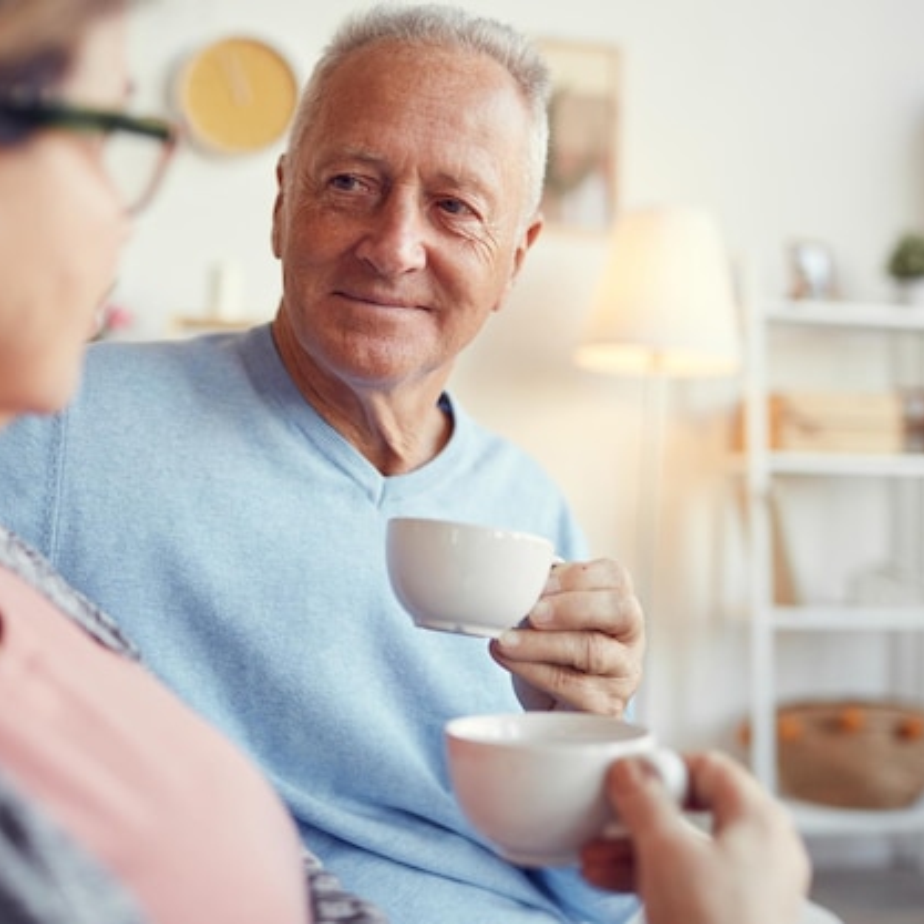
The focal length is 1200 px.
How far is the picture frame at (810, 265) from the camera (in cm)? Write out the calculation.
Endpoints: (813, 239), (813, 299)
Physical size ≈ 17.1 cm
Size in pixels = 299 − 239 = 60 px
Depth = focal length × physical size / size in pixels = 1200 × 17.1 / 60 = 342.0 cm
